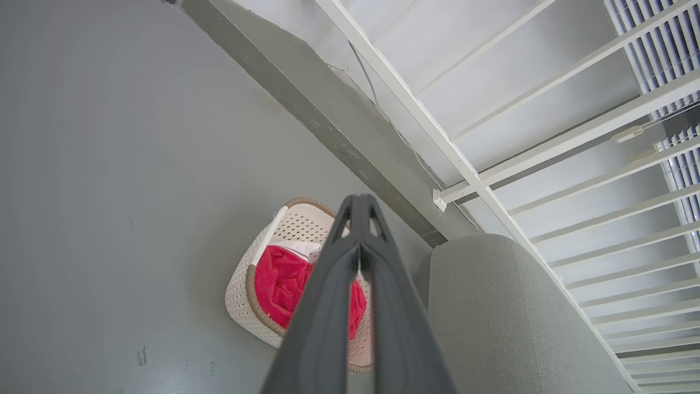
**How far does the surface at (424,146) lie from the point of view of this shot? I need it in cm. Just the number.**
110.6

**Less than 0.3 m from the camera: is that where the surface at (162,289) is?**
No

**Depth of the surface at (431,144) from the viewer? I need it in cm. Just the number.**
108.9

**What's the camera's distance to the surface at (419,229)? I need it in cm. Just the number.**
93.2

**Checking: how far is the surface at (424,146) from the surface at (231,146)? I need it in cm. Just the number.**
78.1

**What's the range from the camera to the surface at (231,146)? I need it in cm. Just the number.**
57.4

